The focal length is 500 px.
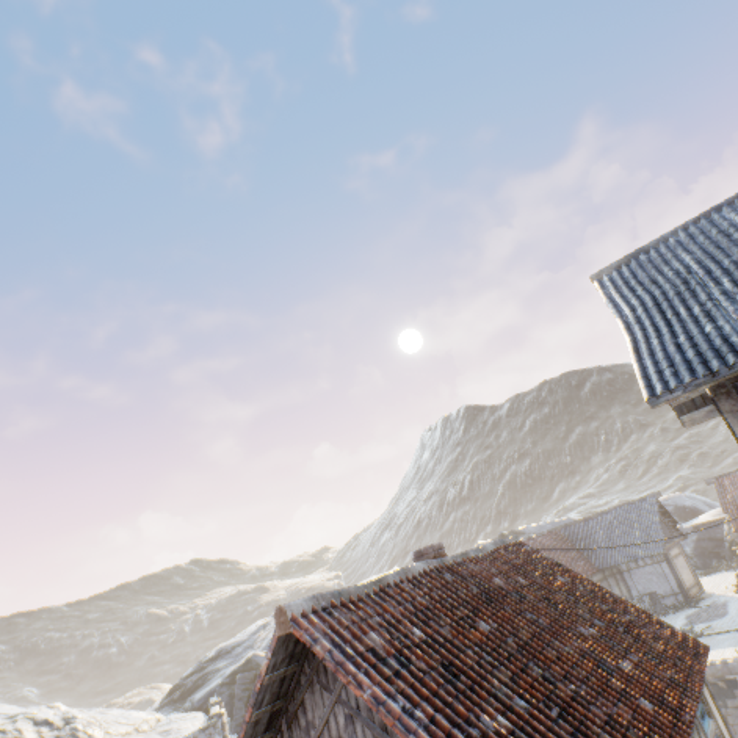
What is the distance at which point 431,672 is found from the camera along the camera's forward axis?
626 centimetres

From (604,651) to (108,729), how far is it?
31.7 metres

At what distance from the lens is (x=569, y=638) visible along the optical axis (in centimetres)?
836

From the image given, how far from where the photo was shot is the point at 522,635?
7.94m

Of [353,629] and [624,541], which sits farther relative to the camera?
[624,541]

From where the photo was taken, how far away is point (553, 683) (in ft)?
22.7

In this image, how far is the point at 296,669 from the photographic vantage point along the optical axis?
7.07 meters

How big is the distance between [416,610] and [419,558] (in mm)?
2819

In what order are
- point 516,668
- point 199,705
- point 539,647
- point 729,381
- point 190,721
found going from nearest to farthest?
point 729,381 < point 516,668 < point 539,647 < point 190,721 < point 199,705

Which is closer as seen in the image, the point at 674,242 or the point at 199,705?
the point at 674,242

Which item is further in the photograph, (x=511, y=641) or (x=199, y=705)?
(x=199, y=705)

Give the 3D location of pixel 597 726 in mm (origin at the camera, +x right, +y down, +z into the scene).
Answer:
(2870, 4425, 6340)

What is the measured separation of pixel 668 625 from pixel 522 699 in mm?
5883

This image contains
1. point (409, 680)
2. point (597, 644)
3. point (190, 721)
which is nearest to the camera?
point (409, 680)

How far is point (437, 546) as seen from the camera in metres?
10.5

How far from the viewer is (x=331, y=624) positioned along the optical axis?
21.6 feet

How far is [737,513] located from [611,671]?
85.6ft

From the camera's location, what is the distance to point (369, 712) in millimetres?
6344

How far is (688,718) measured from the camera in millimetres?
7128

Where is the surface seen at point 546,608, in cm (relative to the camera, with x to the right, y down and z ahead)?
(325, 432, 919)

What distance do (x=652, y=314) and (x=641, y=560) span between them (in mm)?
28126

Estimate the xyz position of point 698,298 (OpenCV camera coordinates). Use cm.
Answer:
(511, -110, 745)

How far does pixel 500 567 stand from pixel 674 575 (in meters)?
25.3
